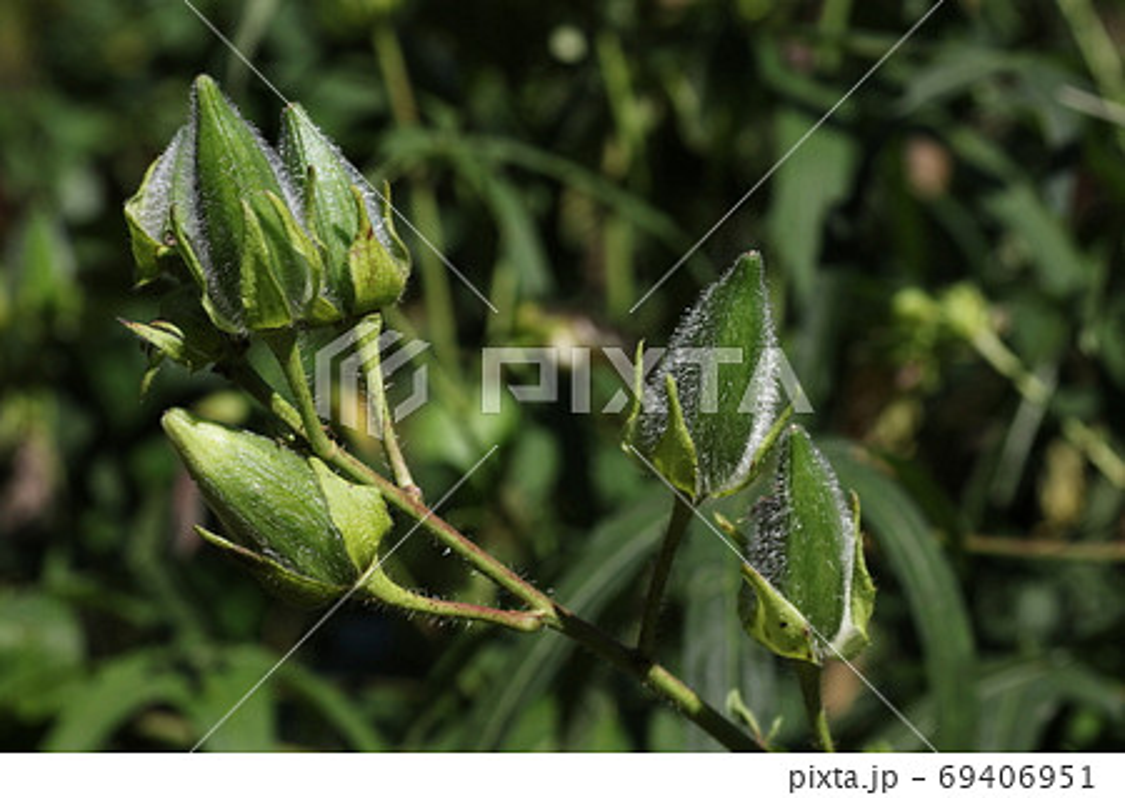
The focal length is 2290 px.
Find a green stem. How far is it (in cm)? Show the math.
Location: (491, 564)
Endpoints: (231, 368), (756, 749)
Apparent size = sqrt((756 - 231)**2 + (749 - 368)**2) = 649 px
Physical size ~ 7.5 cm
Distance from the camera = focal length * physical size / apparent size = 2290 * 7.5 / 649 = 26.5 cm
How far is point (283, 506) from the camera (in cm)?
25.8
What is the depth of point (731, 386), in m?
0.263
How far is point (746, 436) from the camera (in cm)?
26.5
